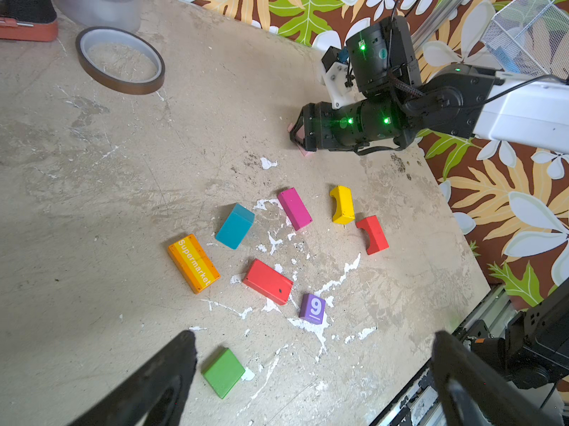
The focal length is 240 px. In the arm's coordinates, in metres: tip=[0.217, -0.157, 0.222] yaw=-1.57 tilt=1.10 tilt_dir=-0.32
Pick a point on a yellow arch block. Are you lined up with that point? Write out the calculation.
Yellow arch block: pixel (345, 215)
Spot straight below the gripper: (203, 360)
Error right in the image ≈ 0.176 m
Error up in the image ≈ 0.197 m
Image right, in the arm's axes = (cos(yaw), sin(yaw)) = (cos(-1.57), sin(-1.57)) = (0.001, -1.000)
Image up, in the arm's axes = (-sin(yaw), cos(yaw)) = (1.000, 0.001)
Move = error right * image right + error up * image up = 0.176 * (0.001, -1.000) + 0.197 * (1.000, 0.001) = (0.197, -0.176) m
Target = tip + move = (0.217, -0.157) + (0.197, -0.176) = (0.414, -0.333) m
Distance to move = sqrt(0.197^2 + (-0.176)^2) = 0.264 m
Lined up (within 0.02 m)? 0.264 >= 0.02, so no
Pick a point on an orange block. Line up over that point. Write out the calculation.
Orange block: pixel (186, 252)
Spot straight below the gripper: (203, 360)
Error right in the image ≈ -0.043 m
Error up in the image ≈ 0.096 m
Image right, in the arm's axes = (cos(yaw), sin(yaw)) = (cos(-1.57), sin(-1.57)) = (0.001, -1.000)
Image up, in the arm's axes = (-sin(yaw), cos(yaw)) = (1.000, 0.001)
Move = error right * image right + error up * image up = -0.043 * (0.001, -1.000) + 0.096 * (1.000, 0.001) = (0.096, 0.043) m
Target = tip + move = (0.217, -0.157) + (0.096, 0.043) = (0.313, -0.114) m
Distance to move = sqrt(0.096^2 + 0.043^2) = 0.105 m
Lined up already (within 0.02 m)? 0.105 >= 0.02, so no
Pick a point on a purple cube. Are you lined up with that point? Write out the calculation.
Purple cube: pixel (312, 314)
Spot straight below the gripper: (203, 360)
Error right in the image ≈ 0.122 m
Error up in the image ≈ 0.049 m
Image right, in the arm's axes = (cos(yaw), sin(yaw)) = (cos(-1.57), sin(-1.57)) = (0.001, -1.000)
Image up, in the arm's axes = (-sin(yaw), cos(yaw)) = (1.000, 0.001)
Move = error right * image right + error up * image up = 0.122 * (0.001, -1.000) + 0.049 * (1.000, 0.001) = (0.049, -0.122) m
Target = tip + move = (0.217, -0.157) + (0.049, -0.122) = (0.266, -0.279) m
Distance to move = sqrt(0.049^2 + (-0.122)^2) = 0.131 m
Lined up (within 0.02 m)? 0.131 >= 0.02, so no
